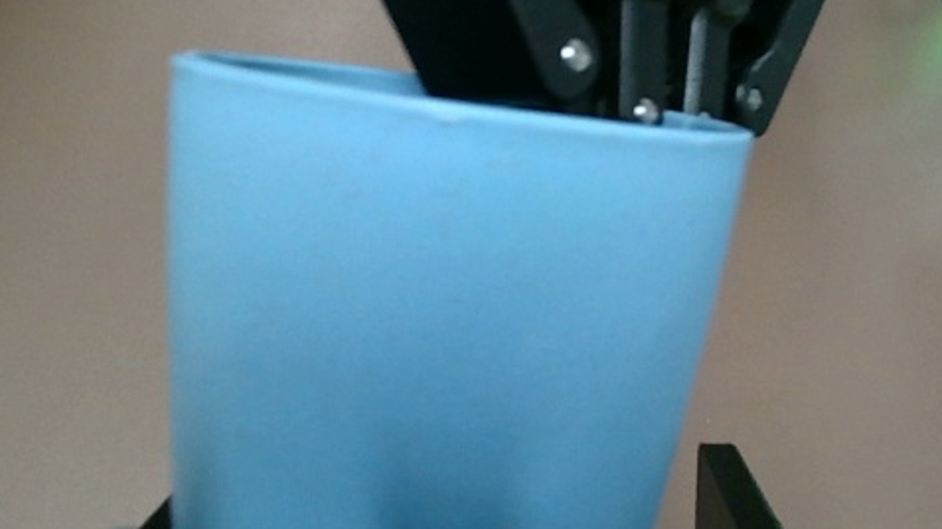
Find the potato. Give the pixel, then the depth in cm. This photo doesn't show any potato.
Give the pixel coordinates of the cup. <445, 356>
